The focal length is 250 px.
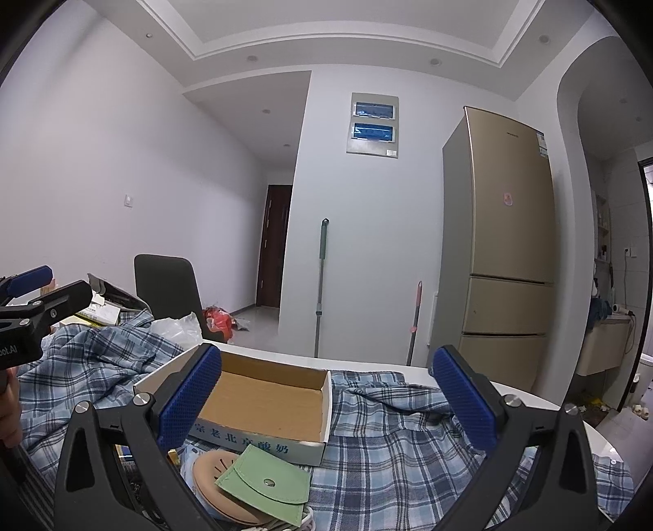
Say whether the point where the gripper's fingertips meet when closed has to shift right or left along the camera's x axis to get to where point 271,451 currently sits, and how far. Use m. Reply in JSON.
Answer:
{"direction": "left", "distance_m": 0.058}

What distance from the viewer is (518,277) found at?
0.878 metres

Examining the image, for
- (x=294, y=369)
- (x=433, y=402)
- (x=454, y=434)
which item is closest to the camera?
(x=454, y=434)

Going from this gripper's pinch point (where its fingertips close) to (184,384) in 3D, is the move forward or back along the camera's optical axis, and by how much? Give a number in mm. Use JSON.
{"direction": "back", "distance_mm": 52}

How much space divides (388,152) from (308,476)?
63.90 inches

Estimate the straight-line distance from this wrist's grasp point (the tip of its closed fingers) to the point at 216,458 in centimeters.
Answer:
15.6

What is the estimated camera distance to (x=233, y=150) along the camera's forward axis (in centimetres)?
290.1

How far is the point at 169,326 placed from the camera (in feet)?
1.460

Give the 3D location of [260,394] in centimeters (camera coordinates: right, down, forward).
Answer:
(-10.1, 18.9, 34.9)

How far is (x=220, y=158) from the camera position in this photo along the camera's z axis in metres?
2.637

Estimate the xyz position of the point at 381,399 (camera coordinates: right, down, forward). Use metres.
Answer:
(0.091, 0.204, 0.361)

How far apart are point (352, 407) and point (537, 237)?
1.138 m

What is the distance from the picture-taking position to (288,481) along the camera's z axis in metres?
0.165

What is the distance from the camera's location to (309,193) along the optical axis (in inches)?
59.26

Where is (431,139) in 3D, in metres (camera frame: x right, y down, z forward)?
(0.701, -0.881, 1.386)

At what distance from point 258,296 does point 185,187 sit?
2564 mm

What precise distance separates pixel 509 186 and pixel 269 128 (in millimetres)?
2685

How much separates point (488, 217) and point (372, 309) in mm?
842

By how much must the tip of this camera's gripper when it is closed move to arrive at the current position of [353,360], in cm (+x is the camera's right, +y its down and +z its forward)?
(17.4, 50.3, 134.7)

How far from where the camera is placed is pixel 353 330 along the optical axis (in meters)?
1.478

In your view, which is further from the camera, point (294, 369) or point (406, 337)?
point (406, 337)

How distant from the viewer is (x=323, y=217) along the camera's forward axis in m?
1.497

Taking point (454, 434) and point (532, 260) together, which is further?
point (532, 260)

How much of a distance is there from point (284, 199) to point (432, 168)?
3234mm

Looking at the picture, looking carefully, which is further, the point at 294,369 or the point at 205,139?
the point at 205,139

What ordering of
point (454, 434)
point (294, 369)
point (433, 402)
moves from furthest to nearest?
1. point (294, 369)
2. point (433, 402)
3. point (454, 434)

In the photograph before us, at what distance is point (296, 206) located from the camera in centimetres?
151.7
